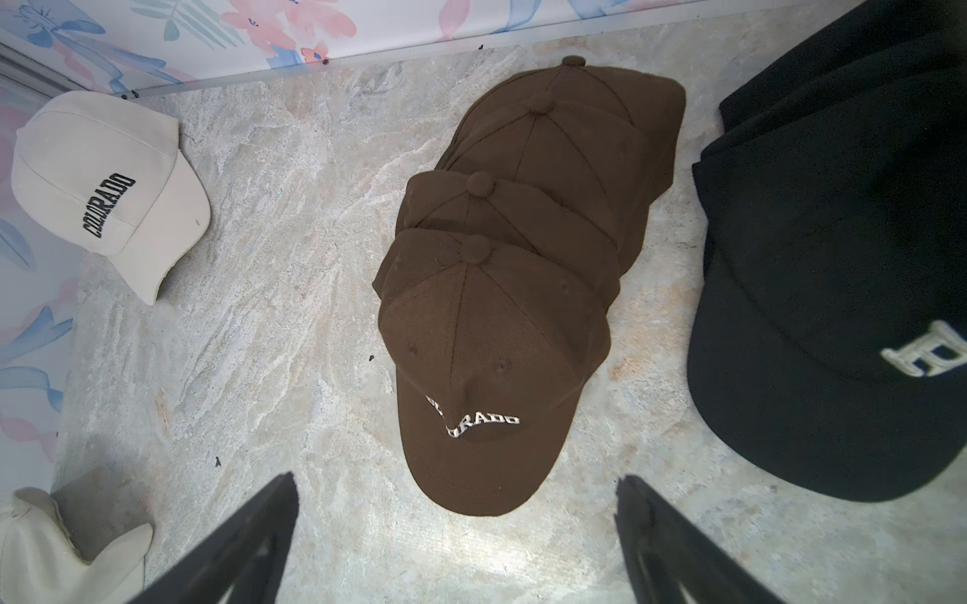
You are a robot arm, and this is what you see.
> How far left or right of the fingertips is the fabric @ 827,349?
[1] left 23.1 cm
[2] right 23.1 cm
[2]
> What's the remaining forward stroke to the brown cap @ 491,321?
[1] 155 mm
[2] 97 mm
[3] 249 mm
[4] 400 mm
[2]
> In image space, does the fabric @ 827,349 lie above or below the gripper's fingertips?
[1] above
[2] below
[1]
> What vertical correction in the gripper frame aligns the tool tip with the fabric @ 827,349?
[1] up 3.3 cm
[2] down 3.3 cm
[2]
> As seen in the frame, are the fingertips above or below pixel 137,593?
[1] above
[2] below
[1]
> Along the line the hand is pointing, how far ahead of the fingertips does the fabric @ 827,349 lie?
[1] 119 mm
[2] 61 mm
[1]
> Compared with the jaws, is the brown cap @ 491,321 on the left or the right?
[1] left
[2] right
[2]
